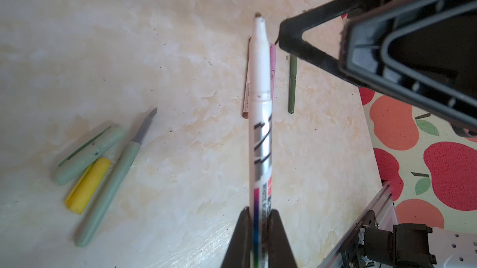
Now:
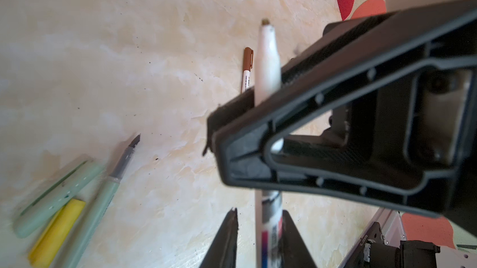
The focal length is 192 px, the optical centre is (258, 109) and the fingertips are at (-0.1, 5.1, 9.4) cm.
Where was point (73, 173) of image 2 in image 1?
[101, 135]
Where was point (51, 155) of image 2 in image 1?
[81, 118]
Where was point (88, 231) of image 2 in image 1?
[114, 187]
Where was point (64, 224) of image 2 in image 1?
[93, 178]
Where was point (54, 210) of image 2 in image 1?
[86, 164]
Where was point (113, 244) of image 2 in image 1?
[134, 201]
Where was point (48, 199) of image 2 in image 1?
[80, 155]
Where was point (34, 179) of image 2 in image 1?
[69, 138]
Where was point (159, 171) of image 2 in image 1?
[173, 142]
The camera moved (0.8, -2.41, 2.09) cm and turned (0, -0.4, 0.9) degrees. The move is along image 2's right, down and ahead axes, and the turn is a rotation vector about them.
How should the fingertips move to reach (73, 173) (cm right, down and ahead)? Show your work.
In image 1: (101, 135)
Lens distortion: small
Without the rotation = (101, 135) rotated by (0, 0.4, -0.9) degrees = (104, 137)
Shift in y = 137 - 173 = -36 px
Pixels from centre = 137 - 109 = 28 px
Depth = (focal length * move down - pixels from centre * move ahead) / shift = (192 * (-2.41) - 28 * 2.09) / (-36) = (-462.72 - 58.52) / (-36) = -521.24 / (-36) = 14.5 cm
Right of the camera ~ -14.0 cm
Down from the camera ~ 4.6 cm
From the fingertips = (right, down, depth) - fingertips = (-14.0, 4.6, 14.5) - (-0.1, 5.1, 9.4) = (-13.9, -0.5, 5.1) cm
Would the fingertips close on that exact spot? no
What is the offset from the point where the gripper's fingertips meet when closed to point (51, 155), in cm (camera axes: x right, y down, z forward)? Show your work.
In image 1: (81, 118)
Lens distortion: small
Without the rotation = (81, 118) rotated by (0, 0.4, -0.9) degrees = (84, 121)
Shift in y = 121 - 155 = -34 px
Pixels from centre = 121 - 109 = 12 px
Depth = (focal length * move down - pixels from centre * move ahead) / shift = (192 * (-2.41) - 12 * 2.09) / (-34) = (-462.72 - 25.08) / (-34) = -487.8 / (-34) = 14.3 cm
Right of the camera ~ -15.5 cm
Down from the camera ~ 3.2 cm
From the fingertips = (right, down, depth) - fingertips = (-15.5, 3.2, 14.3) - (-0.1, 5.1, 9.4) = (-15.4, -1.9, 4.9) cm
Would the fingertips close on that exact spot? no
